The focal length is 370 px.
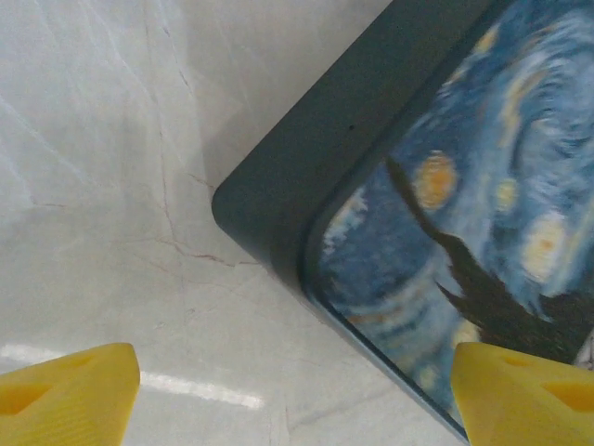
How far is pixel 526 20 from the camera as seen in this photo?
0.09m

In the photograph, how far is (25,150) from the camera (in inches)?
4.30

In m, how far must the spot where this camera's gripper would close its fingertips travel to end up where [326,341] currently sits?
0.09

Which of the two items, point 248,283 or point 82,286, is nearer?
point 82,286

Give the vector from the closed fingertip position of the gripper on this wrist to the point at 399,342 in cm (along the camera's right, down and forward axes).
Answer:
(2.6, -0.6, -0.4)

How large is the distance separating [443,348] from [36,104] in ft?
0.45

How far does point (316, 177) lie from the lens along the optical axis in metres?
0.08

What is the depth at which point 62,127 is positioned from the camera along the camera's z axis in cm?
11.2

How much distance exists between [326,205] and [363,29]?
11.5cm

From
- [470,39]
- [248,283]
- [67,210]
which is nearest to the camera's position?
[470,39]

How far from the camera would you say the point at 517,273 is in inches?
4.19

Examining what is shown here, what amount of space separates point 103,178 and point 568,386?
13.4 centimetres

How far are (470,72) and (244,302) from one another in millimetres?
113

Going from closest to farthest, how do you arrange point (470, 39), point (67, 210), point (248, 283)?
point (470, 39) < point (67, 210) < point (248, 283)

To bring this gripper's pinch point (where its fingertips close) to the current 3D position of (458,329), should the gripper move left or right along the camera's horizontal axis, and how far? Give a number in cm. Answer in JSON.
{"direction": "right", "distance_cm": 4.5}

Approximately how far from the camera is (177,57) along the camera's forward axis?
124 millimetres

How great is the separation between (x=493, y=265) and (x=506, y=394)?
1.56 inches

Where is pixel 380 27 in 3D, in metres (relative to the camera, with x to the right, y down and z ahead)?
(0.034, -0.077, 0.141)

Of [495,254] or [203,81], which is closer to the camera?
[495,254]

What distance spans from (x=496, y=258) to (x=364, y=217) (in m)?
0.05

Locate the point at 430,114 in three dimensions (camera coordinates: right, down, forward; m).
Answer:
(0.031, -0.025, 0.081)

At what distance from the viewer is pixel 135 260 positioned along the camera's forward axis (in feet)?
0.42

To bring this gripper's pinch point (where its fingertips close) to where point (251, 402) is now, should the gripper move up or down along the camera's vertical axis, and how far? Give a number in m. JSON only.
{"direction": "down", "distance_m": 0.044}

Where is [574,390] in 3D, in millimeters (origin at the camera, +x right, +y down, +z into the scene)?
(55, 32, 70)

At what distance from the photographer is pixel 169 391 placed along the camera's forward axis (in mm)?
143

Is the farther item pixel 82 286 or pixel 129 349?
pixel 82 286

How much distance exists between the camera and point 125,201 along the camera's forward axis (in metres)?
0.12
